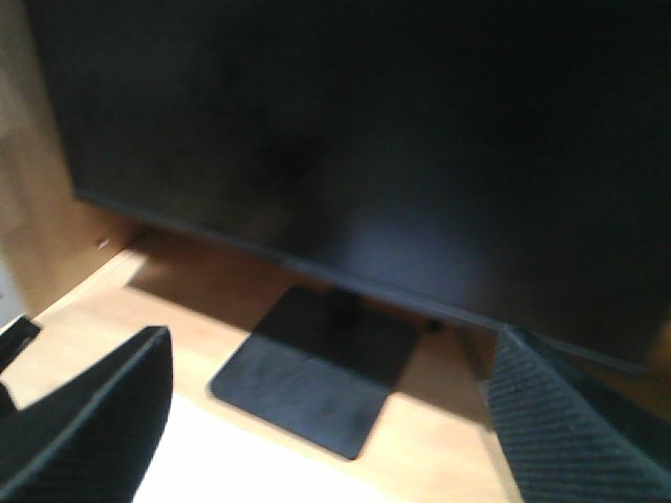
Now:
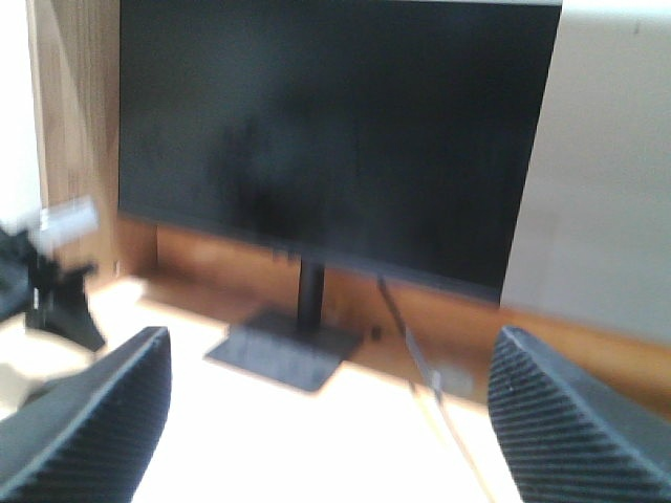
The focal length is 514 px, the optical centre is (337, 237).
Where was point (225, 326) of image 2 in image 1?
[239, 331]
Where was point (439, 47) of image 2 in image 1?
out of view
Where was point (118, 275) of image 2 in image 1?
[105, 254]
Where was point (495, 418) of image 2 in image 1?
on the gripper
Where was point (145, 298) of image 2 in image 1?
[139, 286]
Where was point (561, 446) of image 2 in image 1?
on the gripper
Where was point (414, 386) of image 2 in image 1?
[488, 436]
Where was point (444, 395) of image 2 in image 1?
hidden
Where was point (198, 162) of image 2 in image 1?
[166, 143]
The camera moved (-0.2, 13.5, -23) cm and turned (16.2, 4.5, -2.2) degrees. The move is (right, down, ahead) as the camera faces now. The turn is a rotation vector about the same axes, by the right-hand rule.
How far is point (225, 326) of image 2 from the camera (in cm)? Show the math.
Match in image 1: (239, 331)
Lens distortion: small
Without the rotation = (239, 331) rotated by (-16.2, -4.5, 2.2) degrees = (177, 492)
Parallax in y = 492 - 326 = 166 px
Pixels from centre = 492 - 237 = 255 px
Depth = (focal length * move down - pixels from centre * move ahead) / parallax = (514 * 13.5 - 255 * (-23)) / 166 = (6939 - (-5865)) / 166 = 12804 / 166 = 77.1 cm
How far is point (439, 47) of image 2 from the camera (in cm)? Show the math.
Match in image 1: out of view, so can't triangulate
Estimated depth: about 51.9 cm
